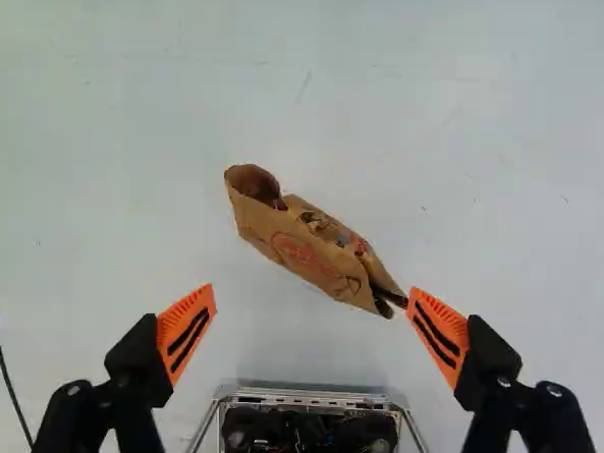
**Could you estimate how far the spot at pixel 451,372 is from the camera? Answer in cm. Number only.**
11.9

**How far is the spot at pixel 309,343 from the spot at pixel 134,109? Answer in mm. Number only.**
868

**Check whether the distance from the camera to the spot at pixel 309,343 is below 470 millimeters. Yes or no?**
no

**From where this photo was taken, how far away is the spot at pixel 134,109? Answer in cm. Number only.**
73.6

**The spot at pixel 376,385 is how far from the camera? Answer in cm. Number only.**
73.6

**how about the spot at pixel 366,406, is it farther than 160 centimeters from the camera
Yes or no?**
no

